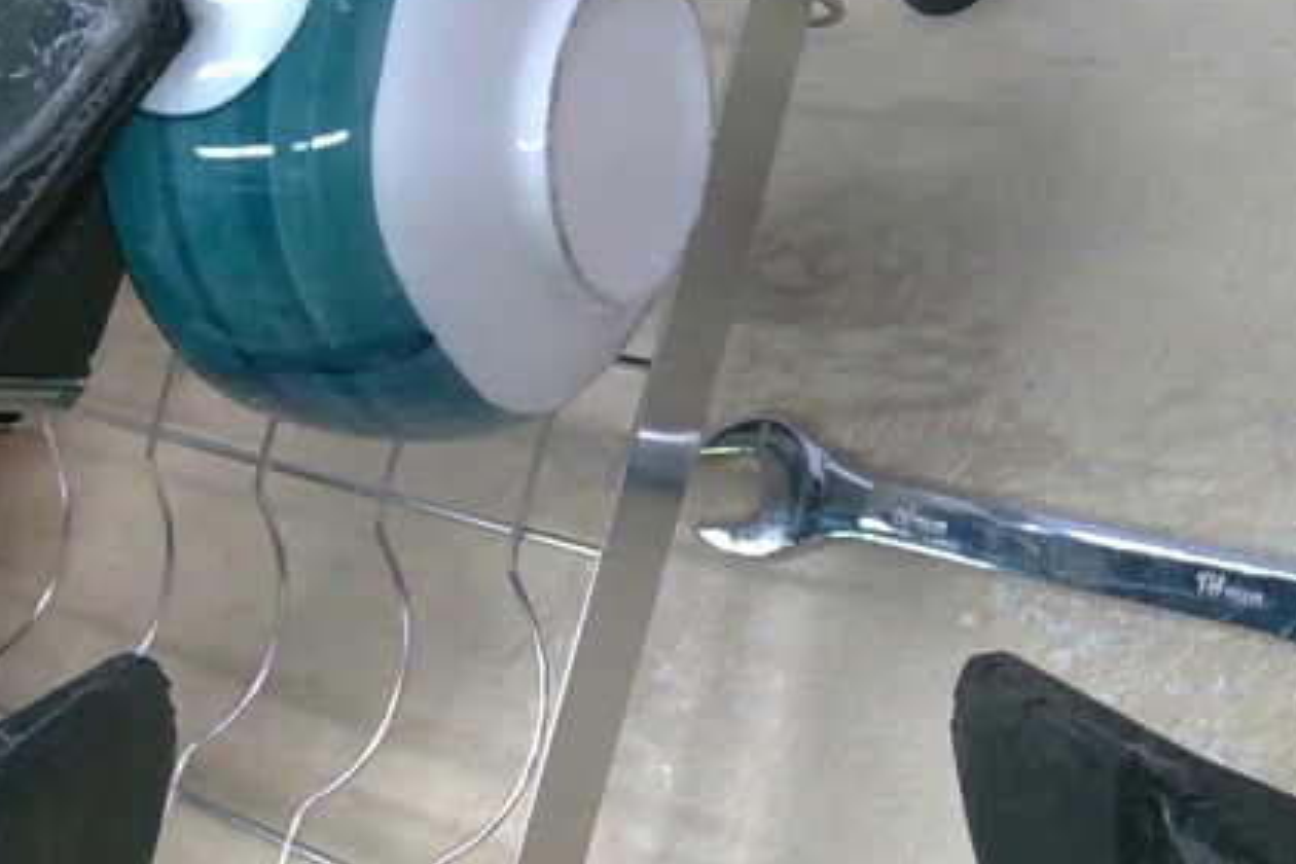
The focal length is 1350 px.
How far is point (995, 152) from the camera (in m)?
0.30
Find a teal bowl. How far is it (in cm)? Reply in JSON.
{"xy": [411, 149], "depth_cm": 18.4}
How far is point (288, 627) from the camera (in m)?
0.37
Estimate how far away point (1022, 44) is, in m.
0.30
